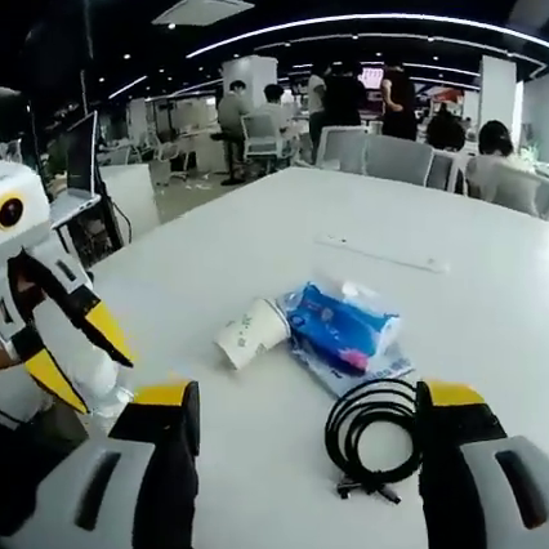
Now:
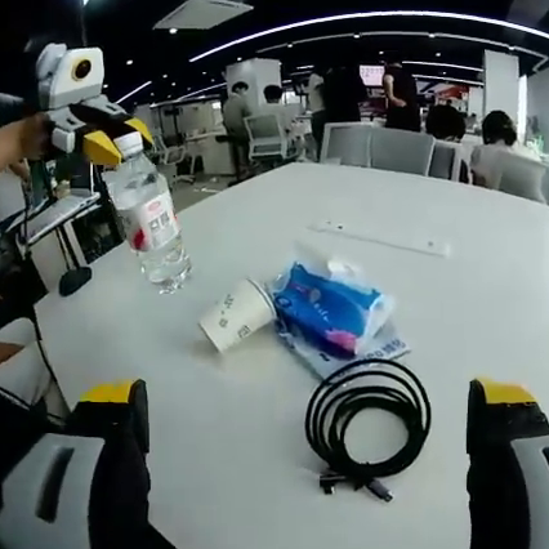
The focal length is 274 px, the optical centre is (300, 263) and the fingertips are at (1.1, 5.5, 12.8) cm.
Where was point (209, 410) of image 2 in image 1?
[230, 425]
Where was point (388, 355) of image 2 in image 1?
[396, 372]
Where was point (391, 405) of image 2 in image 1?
[398, 419]
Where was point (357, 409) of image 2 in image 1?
[368, 422]
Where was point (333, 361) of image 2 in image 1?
[345, 378]
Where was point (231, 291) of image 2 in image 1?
[247, 311]
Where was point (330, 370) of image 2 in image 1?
[344, 387]
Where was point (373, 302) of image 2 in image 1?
[384, 325]
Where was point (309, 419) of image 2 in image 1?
[327, 432]
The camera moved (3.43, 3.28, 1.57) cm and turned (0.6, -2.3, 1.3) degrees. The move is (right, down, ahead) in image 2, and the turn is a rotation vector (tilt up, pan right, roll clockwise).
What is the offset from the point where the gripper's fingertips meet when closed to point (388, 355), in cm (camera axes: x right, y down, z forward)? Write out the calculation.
Same point in image 1: (396, 372)
Lens distortion: too large to triangulate
Depth ≈ 28.2 cm
Right of the camera ≈ 9.9 cm
Down from the camera ≈ 10.2 cm
Offset = (right, down, depth) − fingertips = (9.9, 10.2, 28.2) − (1.1, 5.5, 12.8) = (8.8, 4.7, 15.4) cm
Between the fingers? no
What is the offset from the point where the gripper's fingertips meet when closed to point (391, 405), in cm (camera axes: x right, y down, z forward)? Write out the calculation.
Same point in image 1: (398, 419)
Lens distortion: too large to triangulate
Depth ≈ 24.2 cm
Right of the camera ≈ 9.3 cm
Down from the camera ≈ 14.5 cm
Offset = (right, down, depth) − fingertips = (9.3, 14.5, 24.2) − (1.1, 5.5, 12.8) = (8.2, 9.0, 11.4) cm
Between the fingers? no
